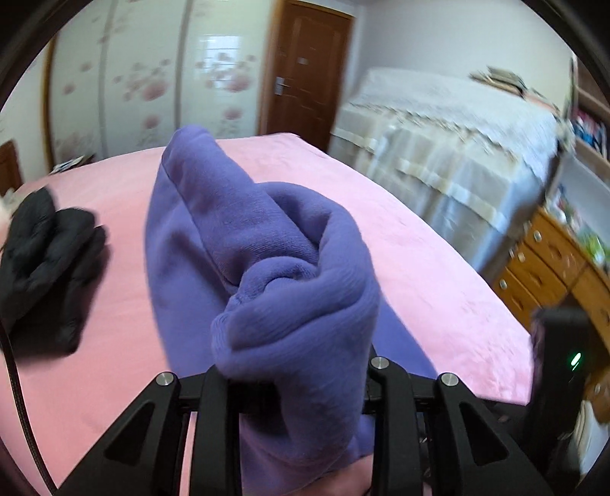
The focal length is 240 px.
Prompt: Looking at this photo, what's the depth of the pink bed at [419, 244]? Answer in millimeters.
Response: Somewhere near 502 millimeters.

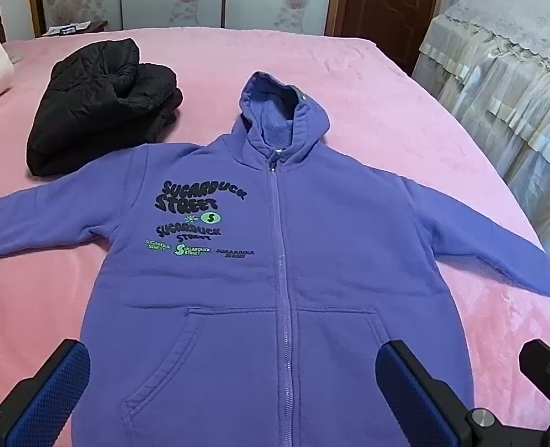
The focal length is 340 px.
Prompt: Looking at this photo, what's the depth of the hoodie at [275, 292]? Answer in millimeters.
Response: Somewhere near 413 millimeters.

